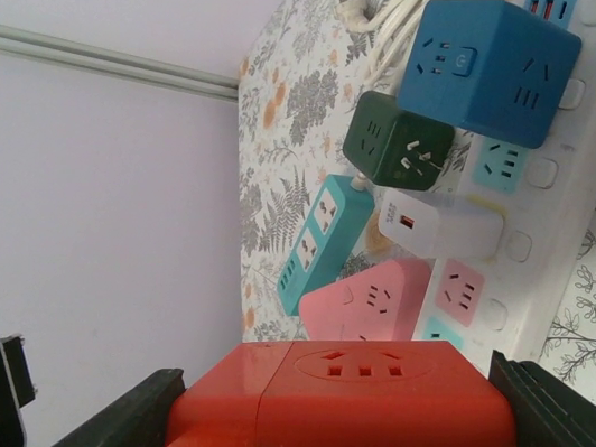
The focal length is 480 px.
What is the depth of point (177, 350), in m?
0.699
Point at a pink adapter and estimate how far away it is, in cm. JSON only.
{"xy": [365, 307], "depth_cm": 37.8}
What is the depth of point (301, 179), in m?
0.573
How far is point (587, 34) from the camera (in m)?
0.238
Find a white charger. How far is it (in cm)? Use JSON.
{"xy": [438, 224], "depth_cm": 24.8}
